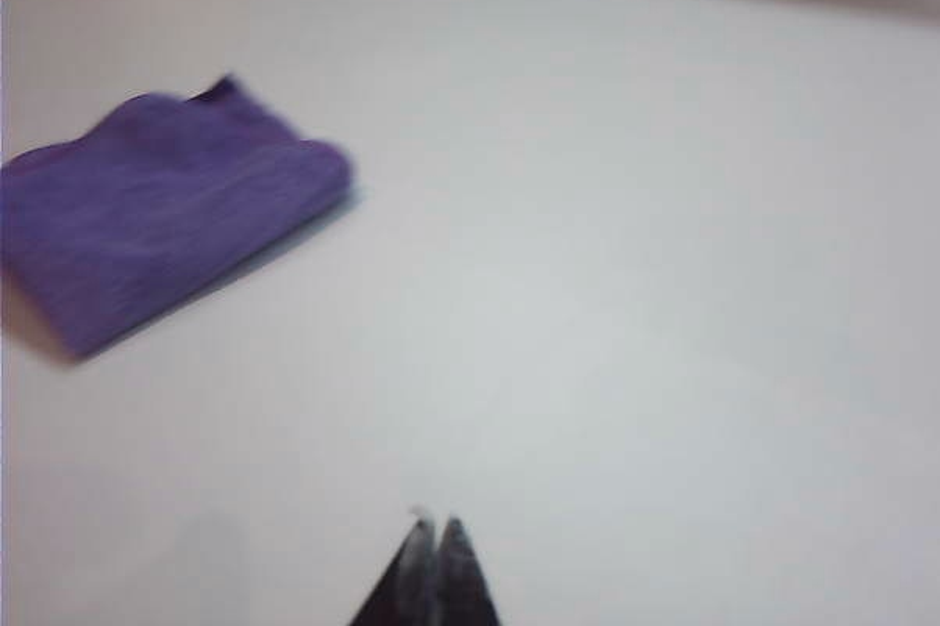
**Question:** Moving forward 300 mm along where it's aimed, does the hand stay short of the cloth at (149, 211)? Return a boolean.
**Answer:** False

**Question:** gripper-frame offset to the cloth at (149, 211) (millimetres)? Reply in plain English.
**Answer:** Move the gripper 172 mm left, 85 mm down and 241 mm forward.

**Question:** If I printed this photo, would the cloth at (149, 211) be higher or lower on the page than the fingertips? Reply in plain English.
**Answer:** The cloth at (149, 211) is higher in the photo.

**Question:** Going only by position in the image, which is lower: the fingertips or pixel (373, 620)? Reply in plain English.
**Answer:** Pixel (373, 620) is lower in the image.

